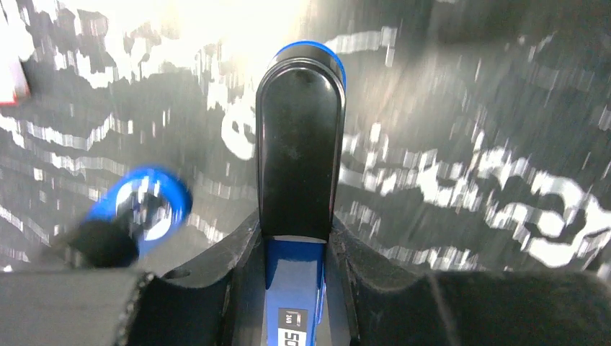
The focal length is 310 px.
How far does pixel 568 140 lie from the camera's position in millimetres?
151

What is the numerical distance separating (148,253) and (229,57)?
0.383 ft

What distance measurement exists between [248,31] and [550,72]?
0.456 ft

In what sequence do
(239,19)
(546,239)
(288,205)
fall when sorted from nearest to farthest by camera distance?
1. (288,205)
2. (239,19)
3. (546,239)

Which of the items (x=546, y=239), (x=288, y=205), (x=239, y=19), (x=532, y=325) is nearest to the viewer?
(x=532, y=325)

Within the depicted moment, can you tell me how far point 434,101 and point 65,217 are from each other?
0.661 feet

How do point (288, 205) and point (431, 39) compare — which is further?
point (431, 39)

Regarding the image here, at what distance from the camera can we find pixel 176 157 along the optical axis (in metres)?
0.157

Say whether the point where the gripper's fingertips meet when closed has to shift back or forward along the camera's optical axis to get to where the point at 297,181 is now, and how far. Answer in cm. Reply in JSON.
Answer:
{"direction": "back", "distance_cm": 5.0}

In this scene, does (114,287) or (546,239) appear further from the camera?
(546,239)

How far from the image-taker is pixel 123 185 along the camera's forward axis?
6.15 inches

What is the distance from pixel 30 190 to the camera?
16.4 centimetres

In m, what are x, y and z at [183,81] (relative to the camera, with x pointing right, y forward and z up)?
(-0.054, 0.144, 0.044)

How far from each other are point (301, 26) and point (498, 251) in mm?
159

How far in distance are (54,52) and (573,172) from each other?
10.17 inches

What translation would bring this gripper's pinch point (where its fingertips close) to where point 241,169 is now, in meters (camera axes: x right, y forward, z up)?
(-0.027, 0.009, 0.021)

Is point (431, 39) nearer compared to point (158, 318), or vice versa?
point (158, 318)

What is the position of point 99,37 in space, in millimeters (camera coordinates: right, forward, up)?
(-90, 138, 62)

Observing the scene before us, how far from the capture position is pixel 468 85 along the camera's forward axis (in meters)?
0.143

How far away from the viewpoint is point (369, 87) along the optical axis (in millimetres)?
144

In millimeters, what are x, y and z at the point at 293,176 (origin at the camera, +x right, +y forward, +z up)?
(-2, 98, 0)

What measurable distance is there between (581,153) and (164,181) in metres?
0.209

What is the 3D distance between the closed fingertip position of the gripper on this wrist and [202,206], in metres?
0.052

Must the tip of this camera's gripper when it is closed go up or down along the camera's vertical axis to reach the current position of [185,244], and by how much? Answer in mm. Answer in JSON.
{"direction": "down", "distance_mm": 20}

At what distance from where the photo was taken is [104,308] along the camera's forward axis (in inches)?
1.23

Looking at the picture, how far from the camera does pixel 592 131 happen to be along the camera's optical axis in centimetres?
15.0

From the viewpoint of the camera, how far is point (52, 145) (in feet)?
0.510
